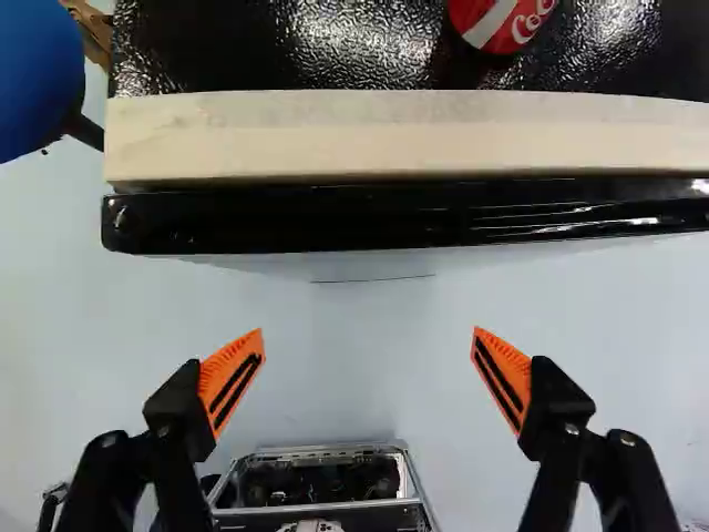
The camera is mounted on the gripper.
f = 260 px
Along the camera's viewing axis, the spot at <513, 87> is 16.5 cm out.
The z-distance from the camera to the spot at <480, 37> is 15.1 cm.
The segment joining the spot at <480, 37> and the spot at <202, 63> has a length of 16.2 cm.
